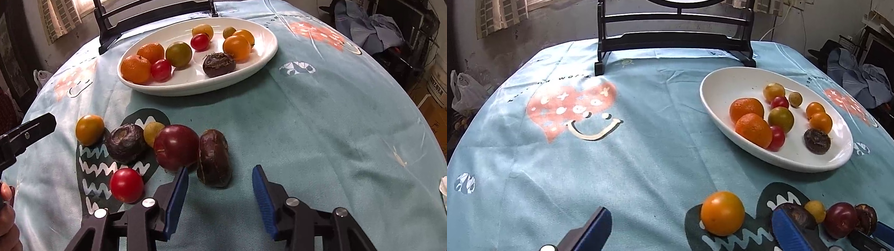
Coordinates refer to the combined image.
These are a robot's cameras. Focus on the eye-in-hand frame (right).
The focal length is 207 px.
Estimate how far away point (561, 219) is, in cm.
16.0
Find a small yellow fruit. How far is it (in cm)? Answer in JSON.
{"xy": [816, 210], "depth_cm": 17.7}
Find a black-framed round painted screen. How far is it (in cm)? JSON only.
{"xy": [678, 4], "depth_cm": 37.3}
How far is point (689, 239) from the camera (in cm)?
16.8
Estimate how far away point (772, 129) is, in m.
0.243
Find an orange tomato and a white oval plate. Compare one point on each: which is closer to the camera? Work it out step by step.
Orange tomato: at (722, 213), depth ≈ 16.1 cm
White oval plate: at (721, 82), depth ≈ 33.8 cm
Compare the depths: 16.1 < 33.8
Closer: orange tomato
